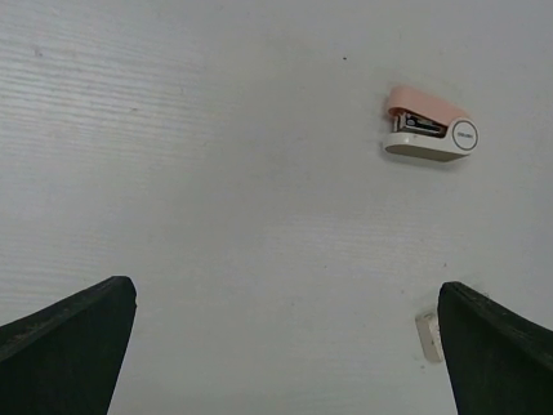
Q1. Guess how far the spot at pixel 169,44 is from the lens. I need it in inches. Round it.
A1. 12 inches

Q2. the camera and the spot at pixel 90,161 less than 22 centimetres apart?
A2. nope

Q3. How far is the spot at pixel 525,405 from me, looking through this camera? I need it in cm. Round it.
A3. 9 centimetres

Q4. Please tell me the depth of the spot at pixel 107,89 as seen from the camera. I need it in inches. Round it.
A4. 12 inches

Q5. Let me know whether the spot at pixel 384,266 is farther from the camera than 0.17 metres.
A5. yep

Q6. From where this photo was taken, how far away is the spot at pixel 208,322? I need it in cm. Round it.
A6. 30 centimetres

